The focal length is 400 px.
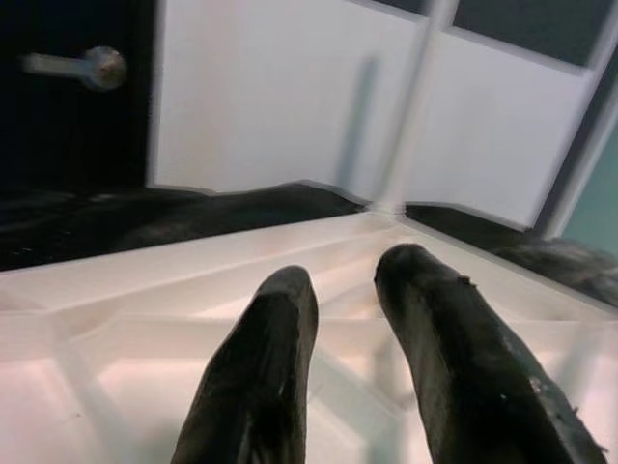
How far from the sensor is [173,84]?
532 millimetres

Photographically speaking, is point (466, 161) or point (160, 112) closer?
point (160, 112)

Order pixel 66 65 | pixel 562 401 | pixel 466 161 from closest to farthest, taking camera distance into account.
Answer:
1. pixel 562 401
2. pixel 66 65
3. pixel 466 161

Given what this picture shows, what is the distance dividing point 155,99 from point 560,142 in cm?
81.9

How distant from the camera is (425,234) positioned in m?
0.435

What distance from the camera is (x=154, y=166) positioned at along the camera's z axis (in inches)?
22.20

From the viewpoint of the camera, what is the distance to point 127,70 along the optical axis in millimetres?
538

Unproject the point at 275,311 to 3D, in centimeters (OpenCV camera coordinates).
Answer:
(-0.7, 1.4, 7.2)

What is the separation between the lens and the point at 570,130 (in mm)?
819

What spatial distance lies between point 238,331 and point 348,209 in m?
0.503

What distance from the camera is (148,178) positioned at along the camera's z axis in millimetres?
574

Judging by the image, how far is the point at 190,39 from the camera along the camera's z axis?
52.0 cm

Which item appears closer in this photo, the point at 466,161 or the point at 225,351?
the point at 225,351

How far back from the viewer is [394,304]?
0.090 meters

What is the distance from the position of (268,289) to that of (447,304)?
35mm

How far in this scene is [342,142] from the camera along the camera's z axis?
65.1 centimetres

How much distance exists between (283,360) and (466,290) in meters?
0.036

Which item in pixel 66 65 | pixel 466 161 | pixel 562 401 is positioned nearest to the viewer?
pixel 562 401

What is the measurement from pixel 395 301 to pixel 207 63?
53.7cm

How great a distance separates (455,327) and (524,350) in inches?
0.42

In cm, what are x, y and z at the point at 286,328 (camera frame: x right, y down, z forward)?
(-0.5, 1.7, 6.9)

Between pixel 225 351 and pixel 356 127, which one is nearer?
pixel 225 351

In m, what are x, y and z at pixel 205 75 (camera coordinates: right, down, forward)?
(-0.154, -0.216, 0.541)
